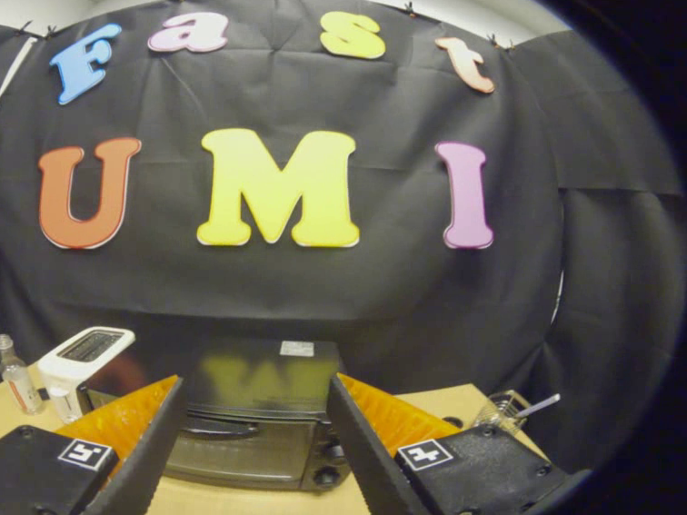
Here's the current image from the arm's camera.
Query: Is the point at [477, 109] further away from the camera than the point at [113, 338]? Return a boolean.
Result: true
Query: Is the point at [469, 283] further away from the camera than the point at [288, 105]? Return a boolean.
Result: true
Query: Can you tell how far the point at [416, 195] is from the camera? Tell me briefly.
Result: The point at [416, 195] lies at roughly 0.674 m from the camera.
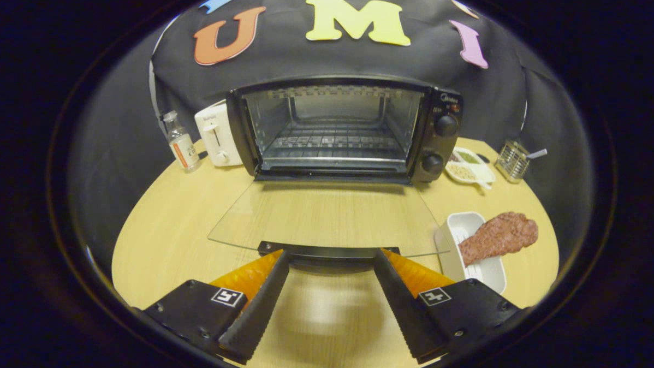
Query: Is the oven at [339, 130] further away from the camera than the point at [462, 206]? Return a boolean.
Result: true
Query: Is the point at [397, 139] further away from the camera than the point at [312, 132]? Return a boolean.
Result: false
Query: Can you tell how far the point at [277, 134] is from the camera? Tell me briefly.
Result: The point at [277, 134] lies at roughly 0.347 m from the camera.
